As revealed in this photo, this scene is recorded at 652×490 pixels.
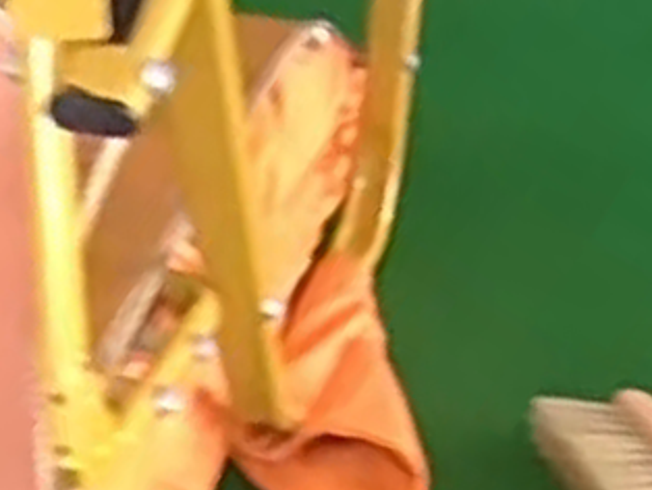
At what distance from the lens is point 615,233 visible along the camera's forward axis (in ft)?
4.84

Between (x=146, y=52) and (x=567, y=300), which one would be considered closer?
(x=146, y=52)

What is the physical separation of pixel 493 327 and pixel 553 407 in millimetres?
368

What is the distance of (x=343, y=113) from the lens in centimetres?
132.9

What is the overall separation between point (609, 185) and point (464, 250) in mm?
155

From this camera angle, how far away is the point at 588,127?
1.50 metres

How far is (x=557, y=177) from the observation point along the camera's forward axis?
1483 mm

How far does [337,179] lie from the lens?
4.270 ft

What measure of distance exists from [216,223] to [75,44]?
0.23 m

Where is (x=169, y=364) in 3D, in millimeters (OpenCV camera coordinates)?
(-81, 62, 813)

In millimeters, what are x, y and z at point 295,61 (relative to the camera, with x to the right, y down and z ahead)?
(-24, -146, 1273)

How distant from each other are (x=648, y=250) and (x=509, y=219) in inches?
5.27

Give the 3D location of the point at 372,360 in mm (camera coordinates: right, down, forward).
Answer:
(34, 83, 1131)

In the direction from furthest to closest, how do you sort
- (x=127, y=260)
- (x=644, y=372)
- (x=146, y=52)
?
1. (x=644, y=372)
2. (x=127, y=260)
3. (x=146, y=52)

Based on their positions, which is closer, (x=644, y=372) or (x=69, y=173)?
(x=69, y=173)

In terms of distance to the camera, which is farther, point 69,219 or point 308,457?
point 308,457

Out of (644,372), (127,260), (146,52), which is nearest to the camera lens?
(146,52)

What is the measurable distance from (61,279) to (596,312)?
2.833ft

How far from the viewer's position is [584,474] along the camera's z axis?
1020 mm

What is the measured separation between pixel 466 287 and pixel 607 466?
17.14 inches

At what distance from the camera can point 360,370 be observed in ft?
3.63

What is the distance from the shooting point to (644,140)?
1510mm

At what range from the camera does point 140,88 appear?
2.110ft
